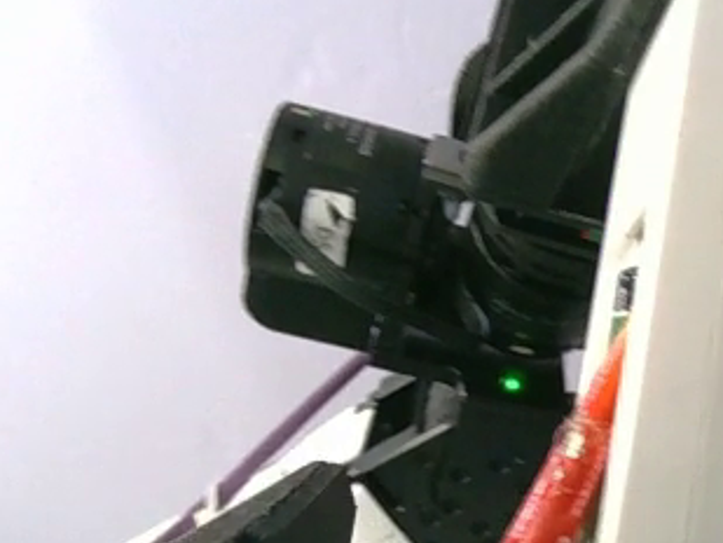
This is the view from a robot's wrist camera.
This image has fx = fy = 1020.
Prompt: For pixel [167, 160] and pixel [518, 326], whose distance to the camera is larger?
Response: pixel [167, 160]

Prompt: From the camera, how far is pixel [197, 118]? Report lengths in m. Digits only.
Response: 0.715

Prompt: Looking at this photo, what's the depth of pixel [92, 141]? Report lengths in m. Digits only.
Response: 0.724

Prompt: In this picture, how far from the camera is pixel [97, 455]? Report lengths in m. Digits only.
Response: 0.764

Prompt: Tell me the distance from the viewpoint to pixel [190, 368]. Report lengths in m. Digits only.
Response: 0.745

Prompt: What's the range from the camera to pixel [136, 401]? Report lengths in m. Digits only.
Response: 0.754

